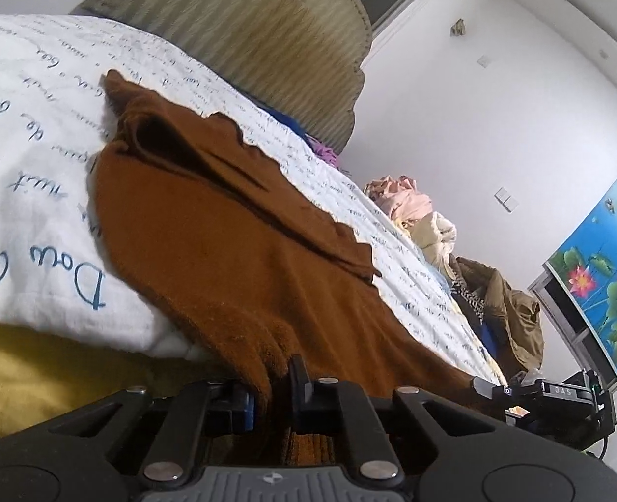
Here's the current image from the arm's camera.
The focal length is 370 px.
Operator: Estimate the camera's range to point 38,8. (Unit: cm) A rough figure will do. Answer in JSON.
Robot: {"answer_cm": 74}
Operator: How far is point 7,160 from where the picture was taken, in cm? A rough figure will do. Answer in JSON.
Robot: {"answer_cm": 16}
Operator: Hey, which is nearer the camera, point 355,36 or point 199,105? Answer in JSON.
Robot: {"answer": "point 199,105"}
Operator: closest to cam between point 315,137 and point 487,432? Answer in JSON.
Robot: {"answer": "point 487,432"}
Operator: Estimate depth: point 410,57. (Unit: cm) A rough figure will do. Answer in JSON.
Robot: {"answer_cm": 242}
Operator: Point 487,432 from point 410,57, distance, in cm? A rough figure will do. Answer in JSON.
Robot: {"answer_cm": 287}
